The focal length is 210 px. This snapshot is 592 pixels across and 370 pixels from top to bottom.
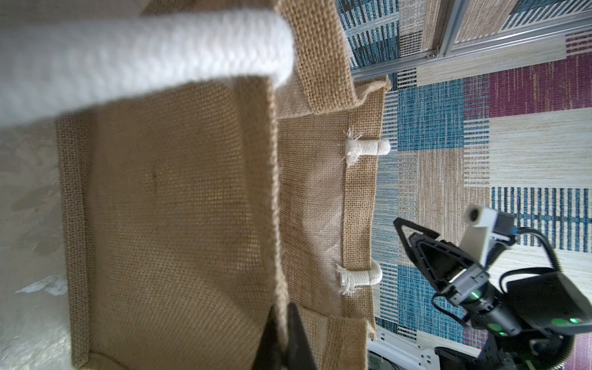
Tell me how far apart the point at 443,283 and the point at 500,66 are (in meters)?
0.722

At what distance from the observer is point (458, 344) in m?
0.687

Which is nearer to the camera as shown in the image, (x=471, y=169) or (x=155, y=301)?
(x=155, y=301)

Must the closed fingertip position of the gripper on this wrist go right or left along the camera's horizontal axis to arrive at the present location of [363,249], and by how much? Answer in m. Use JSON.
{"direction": "right", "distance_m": 0.081}

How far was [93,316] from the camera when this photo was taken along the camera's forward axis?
18.3cm

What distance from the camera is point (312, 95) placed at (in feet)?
0.318

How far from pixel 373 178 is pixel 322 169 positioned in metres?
0.055

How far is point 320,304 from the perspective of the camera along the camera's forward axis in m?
0.234

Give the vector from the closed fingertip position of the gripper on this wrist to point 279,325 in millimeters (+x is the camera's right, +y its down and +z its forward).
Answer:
(-4, -5, -25)

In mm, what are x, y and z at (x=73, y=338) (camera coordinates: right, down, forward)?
(-184, 125, 174)

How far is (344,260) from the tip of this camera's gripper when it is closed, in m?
0.150

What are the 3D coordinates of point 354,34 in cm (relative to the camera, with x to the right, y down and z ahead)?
(20.6, -43.8, 66.1)

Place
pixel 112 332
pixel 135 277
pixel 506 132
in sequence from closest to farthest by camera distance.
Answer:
1. pixel 135 277
2. pixel 112 332
3. pixel 506 132

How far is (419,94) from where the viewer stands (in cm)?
74.2

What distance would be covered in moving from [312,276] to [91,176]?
233 millimetres

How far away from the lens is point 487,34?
606 mm

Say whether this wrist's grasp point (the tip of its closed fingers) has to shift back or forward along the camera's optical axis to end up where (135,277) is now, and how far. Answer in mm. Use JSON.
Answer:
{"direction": "forward", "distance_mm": 45}

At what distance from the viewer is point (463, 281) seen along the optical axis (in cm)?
28.7

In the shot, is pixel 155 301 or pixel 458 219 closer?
pixel 155 301

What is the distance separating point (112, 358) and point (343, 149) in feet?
0.891

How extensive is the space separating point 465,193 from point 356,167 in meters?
0.689

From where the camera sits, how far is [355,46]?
715 mm

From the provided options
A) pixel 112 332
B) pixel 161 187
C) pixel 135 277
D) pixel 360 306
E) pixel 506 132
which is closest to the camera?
pixel 161 187

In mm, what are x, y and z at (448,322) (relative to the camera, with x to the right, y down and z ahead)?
(540, 452, 701)

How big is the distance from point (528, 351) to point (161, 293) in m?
0.497

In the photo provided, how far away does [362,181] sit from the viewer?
0.729 feet

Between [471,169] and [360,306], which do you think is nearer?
[360,306]
